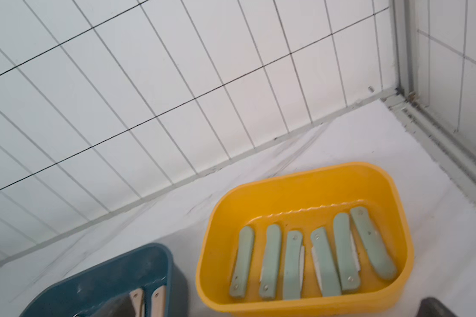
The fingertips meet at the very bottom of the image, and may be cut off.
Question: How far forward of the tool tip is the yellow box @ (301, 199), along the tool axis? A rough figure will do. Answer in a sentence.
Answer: Only counting the approach direction, the yellow box @ (301, 199) is forward of the fingertip plane by 11 in.

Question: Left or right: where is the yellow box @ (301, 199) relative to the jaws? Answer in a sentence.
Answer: In the photo, the yellow box @ (301, 199) is found to the right of the gripper.

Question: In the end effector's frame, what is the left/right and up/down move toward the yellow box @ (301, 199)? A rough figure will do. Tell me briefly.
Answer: The gripper should go 1 in right and 6 in down.

